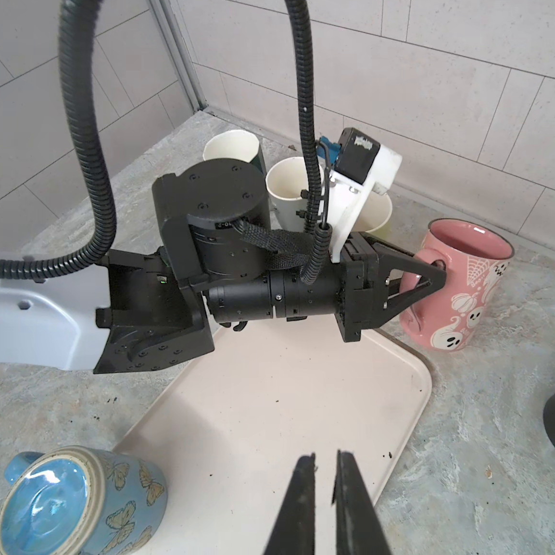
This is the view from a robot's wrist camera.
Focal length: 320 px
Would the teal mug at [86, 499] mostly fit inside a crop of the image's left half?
yes

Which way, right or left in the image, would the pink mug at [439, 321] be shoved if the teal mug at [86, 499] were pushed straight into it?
right

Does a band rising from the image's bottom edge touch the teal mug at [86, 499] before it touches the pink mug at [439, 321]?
yes

